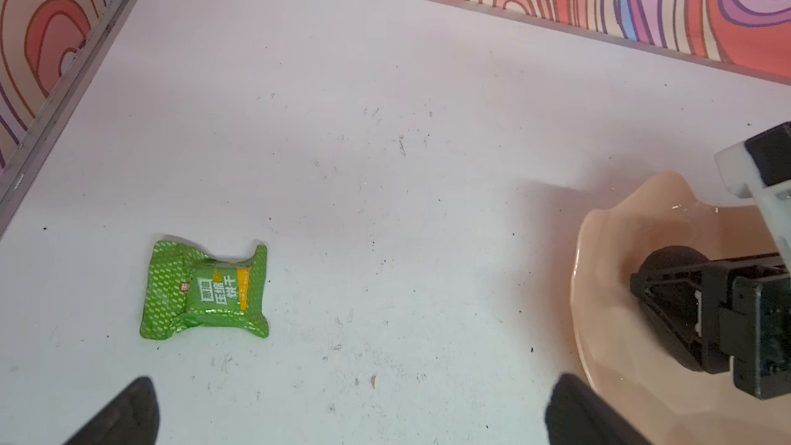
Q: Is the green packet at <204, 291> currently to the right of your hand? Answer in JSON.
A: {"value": false}
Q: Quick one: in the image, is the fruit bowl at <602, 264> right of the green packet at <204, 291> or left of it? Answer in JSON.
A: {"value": "right"}
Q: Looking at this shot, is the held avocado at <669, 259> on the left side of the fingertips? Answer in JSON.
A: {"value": false}
